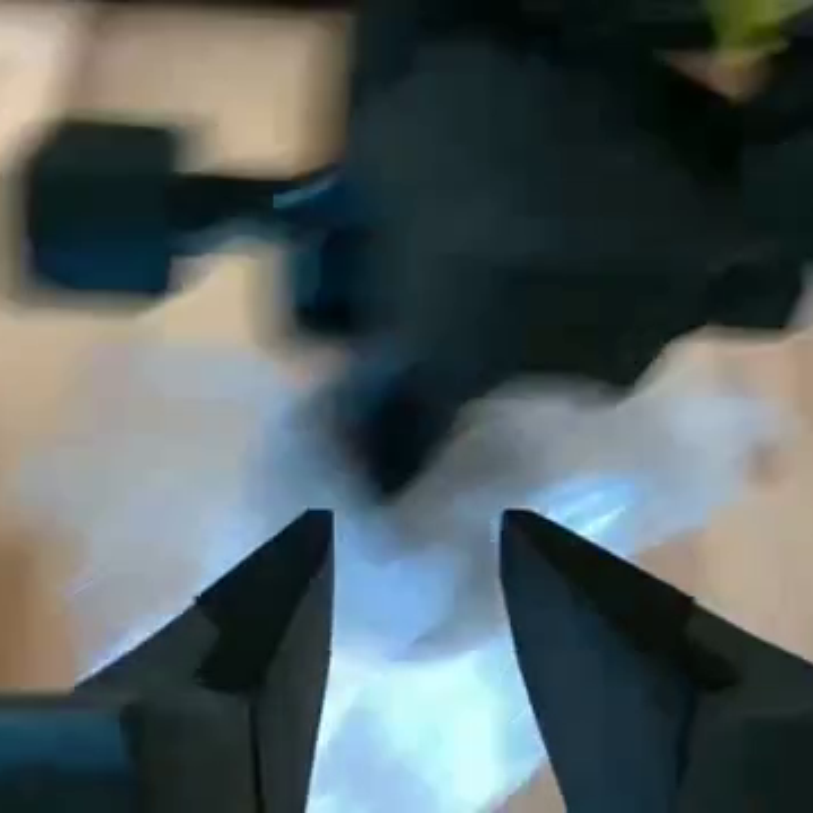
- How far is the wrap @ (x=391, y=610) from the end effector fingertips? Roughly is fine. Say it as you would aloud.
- One hundred ninety-five millimetres.
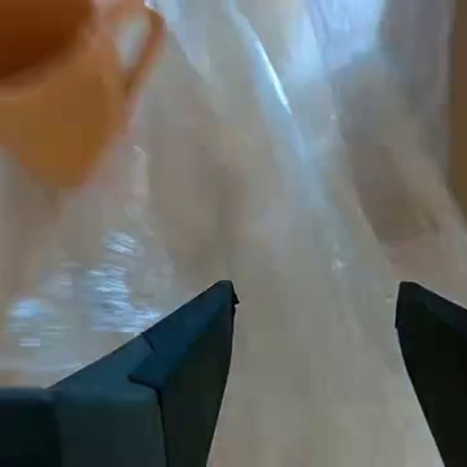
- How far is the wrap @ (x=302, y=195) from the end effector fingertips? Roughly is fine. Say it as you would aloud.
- One hundred forty-nine millimetres.
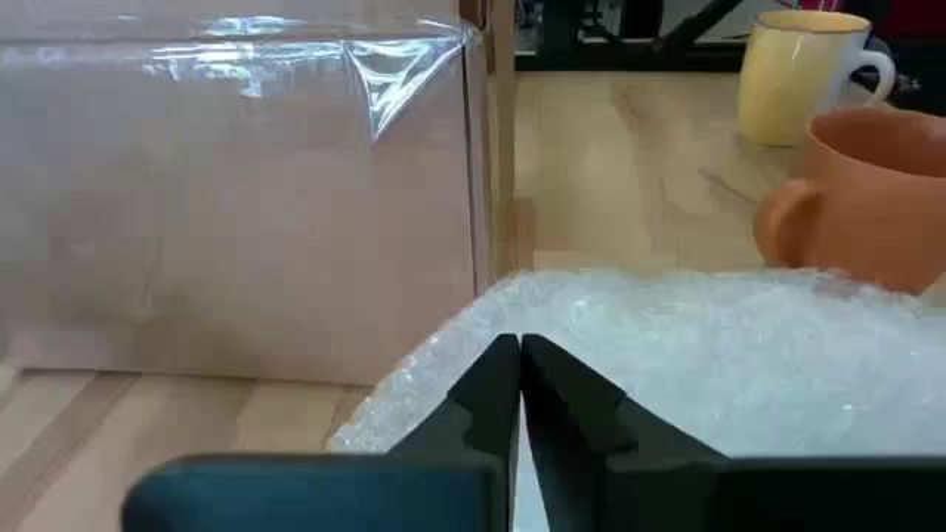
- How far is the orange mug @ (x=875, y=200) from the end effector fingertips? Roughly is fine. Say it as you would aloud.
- Two hundred twenty-three millimetres.
